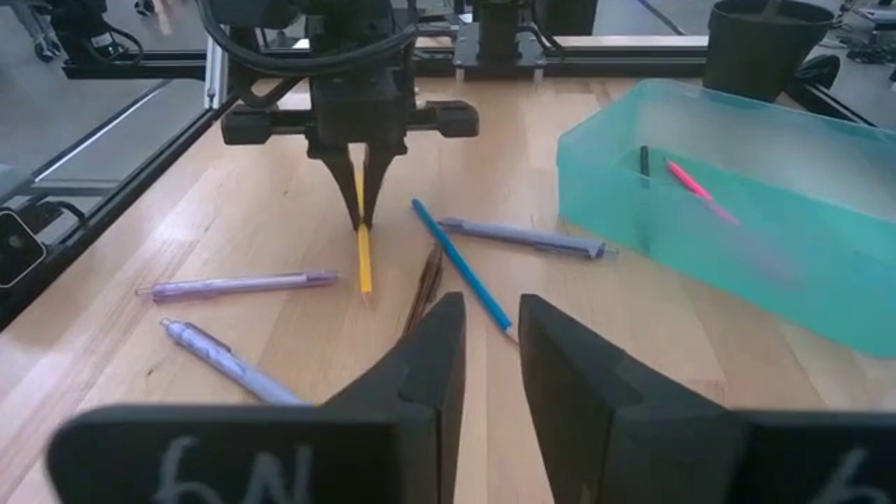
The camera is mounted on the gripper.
[request] how far till the fingertips are even with the pale blue-grey pen at (x=549, y=242)
Give it in inches. Return JSON.
[reply] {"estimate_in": 9.4}
[request] Align with the dark pencil at (x=430, y=277): left or right? Return JSON.
[reply] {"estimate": "left"}
[request] Looking at this frame, should the TCP go left to align with the pale blue-grey pen at (x=549, y=242)? Return JSON.
[reply] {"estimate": false}
[request] Tool tip moves 10 inches along its heading. Still short of the dark pencil at (x=430, y=277) afterwards? Return JSON.
[reply] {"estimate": false}
